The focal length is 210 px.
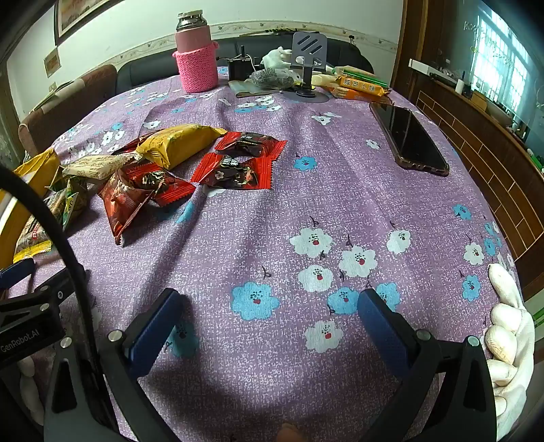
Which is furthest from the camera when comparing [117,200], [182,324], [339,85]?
[339,85]

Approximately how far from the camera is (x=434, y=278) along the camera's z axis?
0.11m

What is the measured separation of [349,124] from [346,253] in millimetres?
186

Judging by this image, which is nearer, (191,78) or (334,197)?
(334,197)

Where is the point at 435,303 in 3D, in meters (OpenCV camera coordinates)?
(0.109, 0.049, 0.100)

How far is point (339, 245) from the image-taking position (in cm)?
13.0

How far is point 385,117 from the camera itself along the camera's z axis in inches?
9.13

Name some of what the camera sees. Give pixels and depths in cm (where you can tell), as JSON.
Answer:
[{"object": "pink knit-sleeved flask", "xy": [197, 54]}, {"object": "black phone", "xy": [407, 136], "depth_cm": 20.4}]

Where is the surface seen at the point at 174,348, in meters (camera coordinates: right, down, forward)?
(-0.052, 0.065, 0.092)

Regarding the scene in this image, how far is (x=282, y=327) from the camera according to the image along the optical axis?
102 millimetres

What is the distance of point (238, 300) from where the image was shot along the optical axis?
0.11m

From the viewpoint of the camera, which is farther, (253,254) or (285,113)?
(285,113)

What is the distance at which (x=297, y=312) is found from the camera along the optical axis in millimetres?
106

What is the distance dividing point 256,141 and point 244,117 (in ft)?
0.28

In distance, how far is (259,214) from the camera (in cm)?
14.1

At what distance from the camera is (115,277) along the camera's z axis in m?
0.11

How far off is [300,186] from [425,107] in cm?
115.3

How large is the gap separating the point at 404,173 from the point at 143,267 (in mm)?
245
